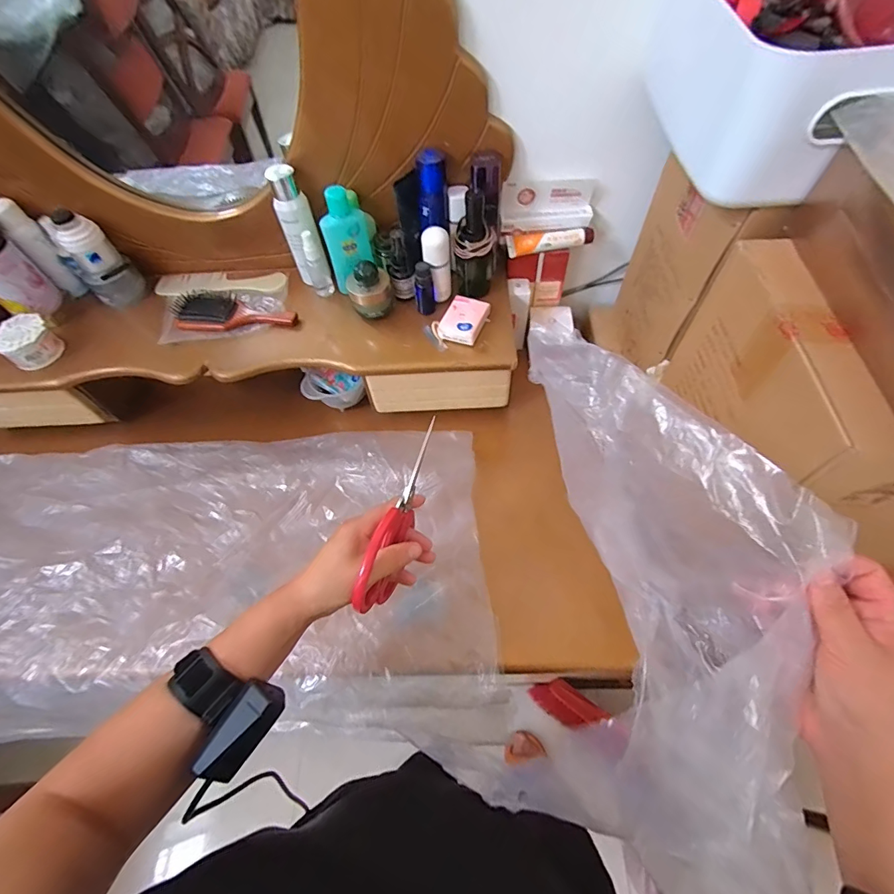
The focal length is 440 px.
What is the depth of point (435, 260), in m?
0.630
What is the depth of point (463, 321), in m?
0.639
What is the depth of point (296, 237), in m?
0.633
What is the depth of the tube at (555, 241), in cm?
68.2
